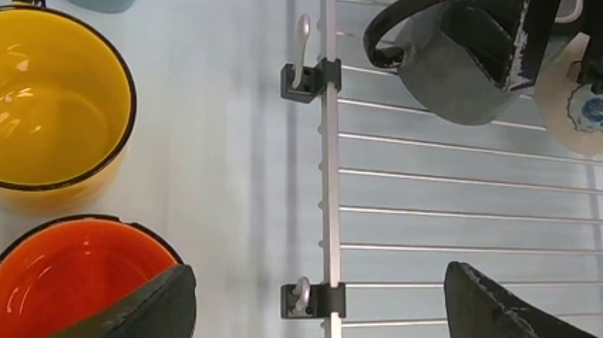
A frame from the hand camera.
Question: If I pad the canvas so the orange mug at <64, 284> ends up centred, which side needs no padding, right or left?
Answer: right

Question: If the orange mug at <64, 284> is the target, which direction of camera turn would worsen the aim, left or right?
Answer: right

